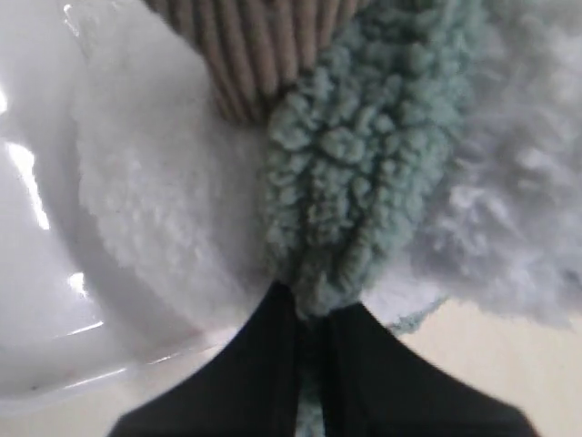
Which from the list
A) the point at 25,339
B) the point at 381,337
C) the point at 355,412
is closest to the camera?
the point at 355,412

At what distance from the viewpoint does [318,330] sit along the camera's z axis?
9.5 centimetres

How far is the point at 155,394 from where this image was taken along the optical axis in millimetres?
190

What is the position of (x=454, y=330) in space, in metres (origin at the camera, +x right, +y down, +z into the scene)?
(0.124, 0.099, 0.341)

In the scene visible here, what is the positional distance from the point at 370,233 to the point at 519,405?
0.42 metres

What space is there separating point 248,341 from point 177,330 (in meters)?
0.12

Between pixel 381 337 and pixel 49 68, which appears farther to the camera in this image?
pixel 49 68

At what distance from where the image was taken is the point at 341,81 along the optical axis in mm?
87

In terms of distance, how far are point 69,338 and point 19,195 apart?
56 millimetres

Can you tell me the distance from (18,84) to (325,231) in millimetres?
128

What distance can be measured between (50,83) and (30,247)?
5.8cm

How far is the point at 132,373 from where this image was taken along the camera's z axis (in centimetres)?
18.4

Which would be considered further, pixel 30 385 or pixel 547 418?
pixel 547 418

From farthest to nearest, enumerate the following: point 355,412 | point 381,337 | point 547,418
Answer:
point 547,418 → point 381,337 → point 355,412

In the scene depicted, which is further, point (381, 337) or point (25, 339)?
point (25, 339)

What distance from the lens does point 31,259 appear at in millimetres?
159

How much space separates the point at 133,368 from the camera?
0.18m

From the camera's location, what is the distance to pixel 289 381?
67 millimetres

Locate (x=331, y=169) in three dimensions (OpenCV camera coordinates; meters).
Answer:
(0.008, -0.006, 0.090)

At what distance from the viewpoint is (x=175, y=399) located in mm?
62

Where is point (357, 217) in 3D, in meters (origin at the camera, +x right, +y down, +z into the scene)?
(0.014, 0.003, 0.091)

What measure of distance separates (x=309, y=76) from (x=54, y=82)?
116 mm

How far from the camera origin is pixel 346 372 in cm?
6.9
